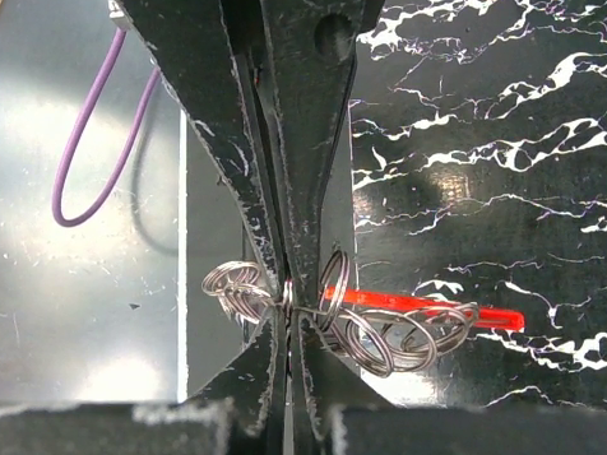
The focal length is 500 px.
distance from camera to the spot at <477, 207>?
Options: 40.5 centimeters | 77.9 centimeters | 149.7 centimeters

40.5 centimeters

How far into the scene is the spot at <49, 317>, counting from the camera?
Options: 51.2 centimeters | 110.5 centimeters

51.2 centimeters

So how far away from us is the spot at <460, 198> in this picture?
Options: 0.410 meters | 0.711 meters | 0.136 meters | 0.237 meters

0.410 meters

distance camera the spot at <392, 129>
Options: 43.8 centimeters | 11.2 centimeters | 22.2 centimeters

43.8 centimeters

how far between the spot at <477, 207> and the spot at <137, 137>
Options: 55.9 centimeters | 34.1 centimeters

34.1 centimeters

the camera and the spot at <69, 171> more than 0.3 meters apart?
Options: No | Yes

Yes

